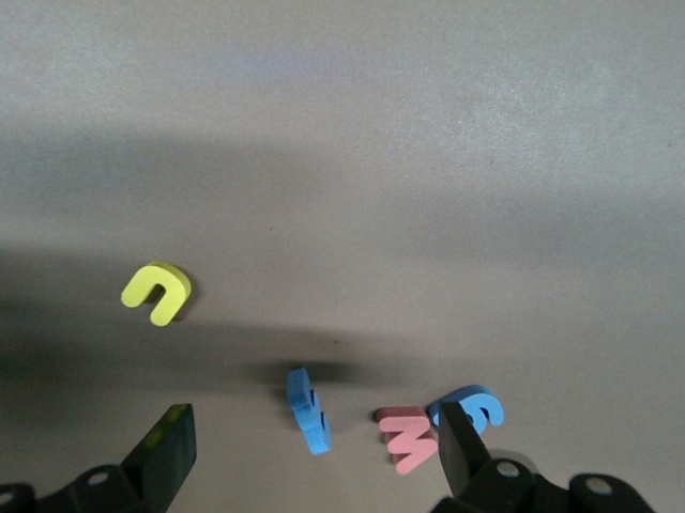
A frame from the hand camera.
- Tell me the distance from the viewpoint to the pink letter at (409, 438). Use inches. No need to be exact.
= 8
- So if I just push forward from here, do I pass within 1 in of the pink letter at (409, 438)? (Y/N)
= N.
